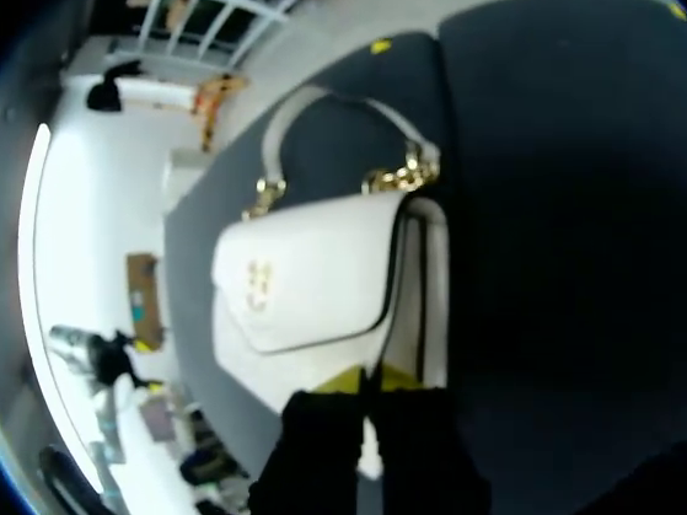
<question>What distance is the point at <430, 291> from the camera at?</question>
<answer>The estimated depth of the point at <430, 291> from the camera is 12.0 cm.</answer>
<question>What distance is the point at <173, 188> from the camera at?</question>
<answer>The estimated depth of the point at <173, 188> from the camera is 215.9 cm.</answer>
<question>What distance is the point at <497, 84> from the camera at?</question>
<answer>The estimated depth of the point at <497, 84> from the camera is 10.2 cm.</answer>
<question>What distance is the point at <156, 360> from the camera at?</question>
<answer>The estimated depth of the point at <156, 360> from the camera is 231.8 cm.</answer>
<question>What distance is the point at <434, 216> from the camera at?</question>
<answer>The estimated depth of the point at <434, 216> from the camera is 12.3 cm.</answer>
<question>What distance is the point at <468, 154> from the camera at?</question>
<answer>The estimated depth of the point at <468, 154> from the camera is 11.9 cm.</answer>
